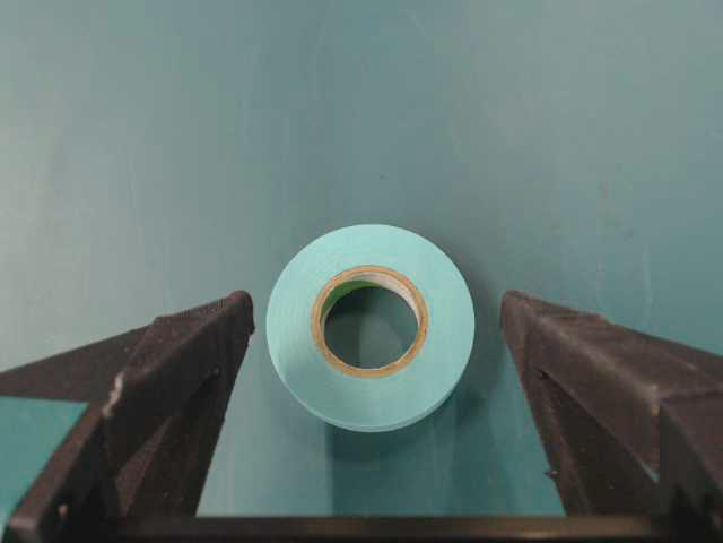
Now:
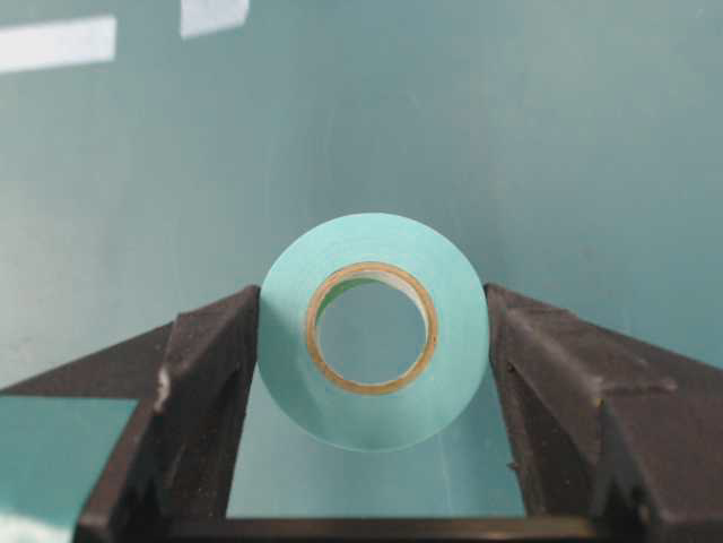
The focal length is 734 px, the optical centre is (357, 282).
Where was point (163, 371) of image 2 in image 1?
on the gripper
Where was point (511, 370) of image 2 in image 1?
on the gripper
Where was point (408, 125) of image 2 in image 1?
[406, 47]
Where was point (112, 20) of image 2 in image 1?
out of view
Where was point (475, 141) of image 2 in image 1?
[480, 68]
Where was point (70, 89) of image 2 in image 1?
out of view
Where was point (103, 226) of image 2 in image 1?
[58, 142]
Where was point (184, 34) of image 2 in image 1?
out of view
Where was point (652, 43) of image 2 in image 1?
out of view
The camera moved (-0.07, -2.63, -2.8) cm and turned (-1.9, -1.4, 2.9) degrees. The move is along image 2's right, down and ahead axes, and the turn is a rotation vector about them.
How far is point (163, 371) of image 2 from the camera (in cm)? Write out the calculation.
Same point in image 1: it moves with the camera, so can't triangulate
Depth by eye ≈ 10.0 cm
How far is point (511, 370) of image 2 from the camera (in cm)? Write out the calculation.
Same point in image 1: it moves with the camera, so can't triangulate
Depth by eye ≈ 13.8 cm
